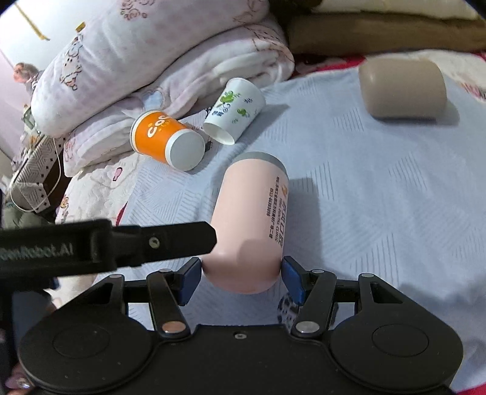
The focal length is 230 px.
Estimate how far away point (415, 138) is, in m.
0.190
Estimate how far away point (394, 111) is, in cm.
19.7
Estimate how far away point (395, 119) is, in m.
0.214
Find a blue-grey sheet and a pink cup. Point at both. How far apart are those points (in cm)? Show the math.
Blue-grey sheet: at (380, 188), depth ~ 18.6 cm
Pink cup: at (251, 219), depth ~ 13.9 cm
Gap in the image plane ~ 13.0 cm
Depth gap = 18.6 - 13.9 = 4.7 cm
Distance = sqrt(gap in the image plane**2 + depth gap**2) = sqrt(13.0**2 + 4.7**2) = 13.8 cm
